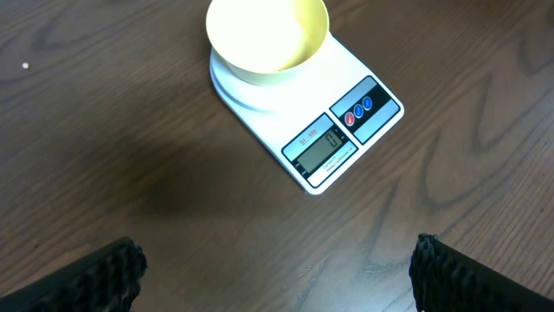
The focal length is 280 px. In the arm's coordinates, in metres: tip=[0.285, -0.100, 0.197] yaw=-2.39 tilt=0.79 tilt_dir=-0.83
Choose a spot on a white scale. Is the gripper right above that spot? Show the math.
White scale: at (318, 116)
Spot straight below the gripper: (275, 253)
Error right in the image ≈ 0.045 m
Error up in the image ≈ 0.143 m
Image right, in the arm's axes = (cos(yaw), sin(yaw)) = (cos(-2.39), sin(-2.39)) = (-0.731, -0.683)
Image up, in the arm's axes = (-sin(yaw), cos(yaw)) = (0.683, -0.731)
Move = error right × image right + error up × image up = 0.045 × (-0.731, -0.683) + 0.143 × (0.683, -0.731) = (0.065, -0.135) m
New position = tip + move = (0.285, -0.100) + (0.065, -0.135) = (0.350, -0.235) m
Length of the move = √(0.065² + (-0.135)²) = 0.150 m
Lined up (within 0.02 m)? 0.150 ≥ 0.02, so no
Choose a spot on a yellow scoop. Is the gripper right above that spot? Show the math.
Yellow scoop: at (266, 33)
Spot straight below the gripper: (275, 253)
Error right in the image ≈ -0.013 m
Error up in the image ≈ 0.232 m
Image right, in the arm's axes = (cos(yaw), sin(yaw)) = (cos(-2.39), sin(-2.39)) = (-0.731, -0.683)
Image up, in the arm's axes = (-sin(yaw), cos(yaw)) = (0.683, -0.731)
Move = error right × image right + error up × image up = -0.013 × (-0.731, -0.683) + 0.232 × (0.683, -0.731) = (0.168, -0.161) m
New position = tip + move = (0.285, -0.100) + (0.168, -0.161) = (0.453, -0.261) m
Length of the move = √(0.168² + (-0.161)²) = 0.233 m
Lined up (within 0.02 m)? 0.233 ≥ 0.02, so no
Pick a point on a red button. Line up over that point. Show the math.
Red button: at (349, 117)
Spot straight below the gripper: (275, 253)
Error right in the image ≈ 0.079 m
Error up in the image ≈ 0.143 m
Image right, in the arm's axes = (cos(yaw), sin(yaw)) = (cos(-2.39), sin(-2.39)) = (-0.731, -0.683)
Image up, in the arm's axes = (-sin(yaw), cos(yaw)) = (0.683, -0.731)
Move = error right × image right + error up × image up = 0.079 × (-0.731, -0.683) + 0.143 × (0.683, -0.731) = (0.040, -0.158) m
New position = tip + move = (0.285, -0.100) + (0.040, -0.158) = (0.325, -0.258) m
Length of the move = √(0.040² + (-0.158)²) = 0.163 m
Lined up before moving (within 0.02 m)? 0.163 ≥ 0.02, so no
